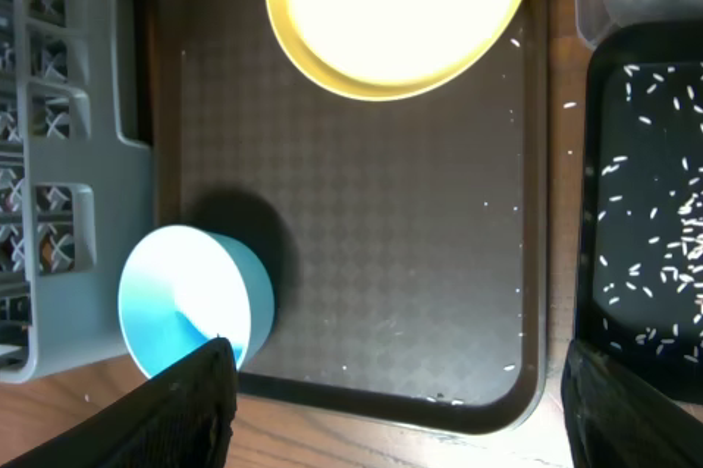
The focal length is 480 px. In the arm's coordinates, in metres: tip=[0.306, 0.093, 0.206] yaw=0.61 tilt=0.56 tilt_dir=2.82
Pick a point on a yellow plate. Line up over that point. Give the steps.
Yellow plate: at (389, 12)
Going straight down, the gripper lands at: (517, 267)
Gap right in the image ≈ -0.082 m
Gap up in the image ≈ 0.169 m
Image right, in the arm's axes = (cos(yaw), sin(yaw)) = (cos(0.61), sin(0.61)) = (0.820, 0.573)
Image up, in the arm's axes = (-sin(yaw), cos(yaw)) = (-0.573, 0.820)
Move = gap right · image right + gap up · image up = -0.082 · (0.820, 0.573) + 0.169 · (-0.573, 0.820) = (-0.164, 0.092) m
New position = tip + move = (0.306, 0.093) + (-0.164, 0.092) = (0.142, 0.185) m
Distance to move = √((-0.164)² + 0.092²) = 0.188 m
Already lined up (within 0.02 m)? 0.188 ≥ 0.02, so no
